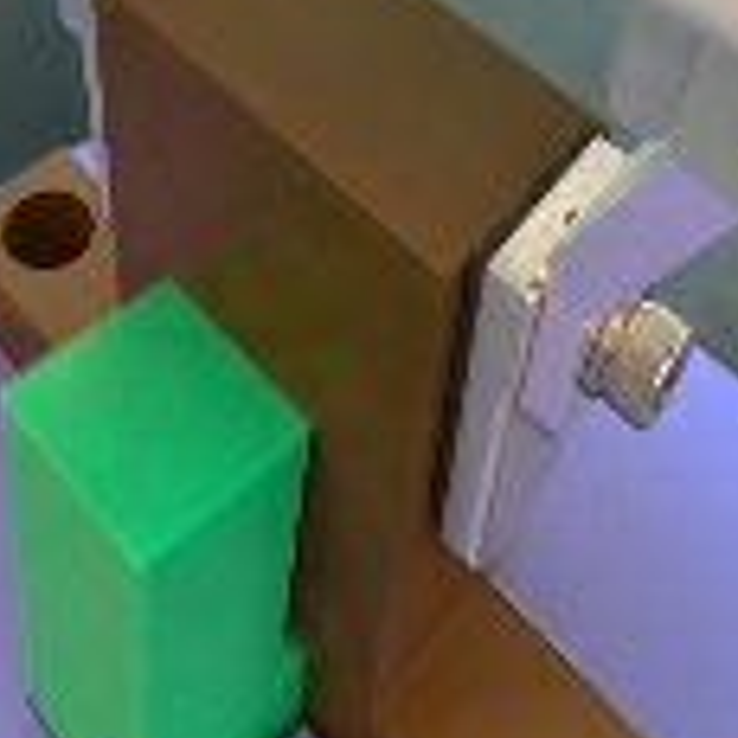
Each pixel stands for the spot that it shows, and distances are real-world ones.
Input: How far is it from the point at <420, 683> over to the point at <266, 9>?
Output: 0.080 m
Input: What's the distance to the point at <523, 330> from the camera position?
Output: 0.109 m
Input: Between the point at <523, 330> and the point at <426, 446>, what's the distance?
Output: 0.019 m
